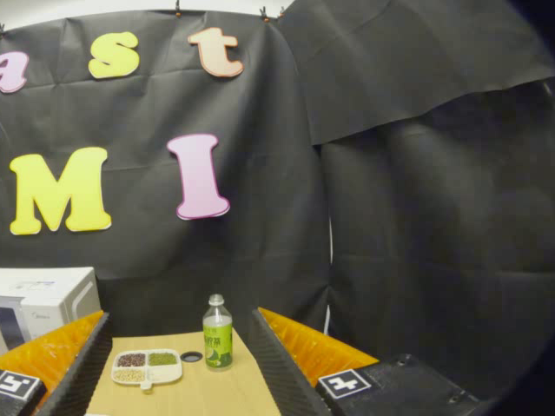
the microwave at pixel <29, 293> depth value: 34.5 centimetres
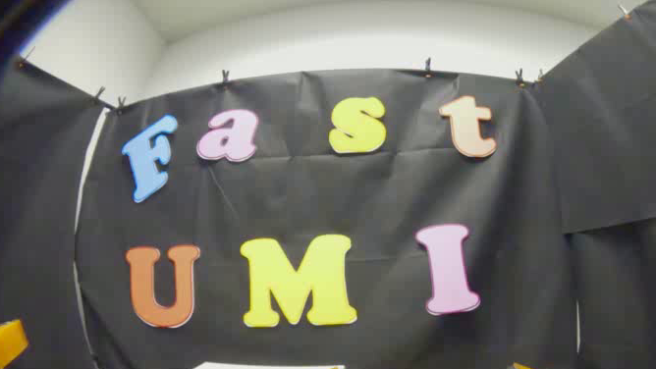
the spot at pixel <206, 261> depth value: 94.6 centimetres
